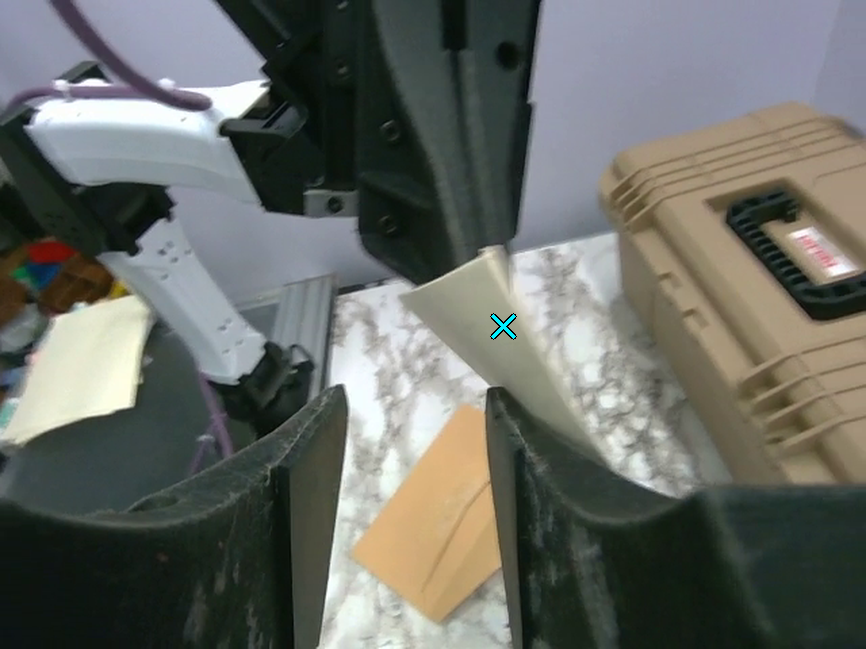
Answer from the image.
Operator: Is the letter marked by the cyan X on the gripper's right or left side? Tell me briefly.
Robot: Right.
